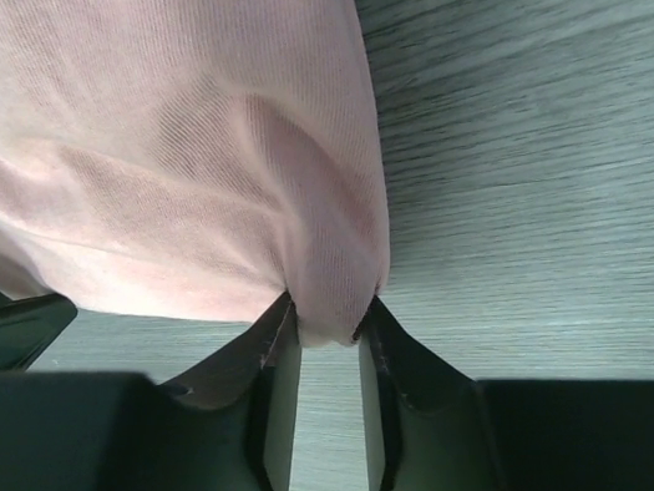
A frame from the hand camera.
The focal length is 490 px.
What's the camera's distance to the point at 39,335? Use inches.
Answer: 7.7
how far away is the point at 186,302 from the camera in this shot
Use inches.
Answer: 6.7
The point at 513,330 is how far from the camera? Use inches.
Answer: 5.9
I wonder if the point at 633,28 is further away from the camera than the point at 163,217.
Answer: No
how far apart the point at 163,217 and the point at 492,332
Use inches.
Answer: 4.1
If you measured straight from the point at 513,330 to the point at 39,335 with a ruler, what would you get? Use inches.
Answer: 7.0
